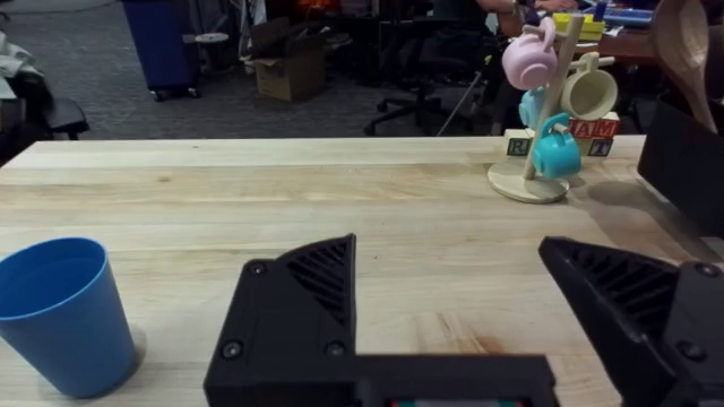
Of point column 192, row 362 and point column 140, row 184, which one is farther from the camera?
=> point column 140, row 184
Of point column 92, row 344 and point column 105, row 42, which one is farther from the camera?
=> point column 105, row 42
Of point column 428, row 269 and point column 165, row 362, which one is farther from the camera?
=> point column 428, row 269
From where this photo was taken, how far away is point column 256, row 94 (inches)?
=> ~107.1 inches
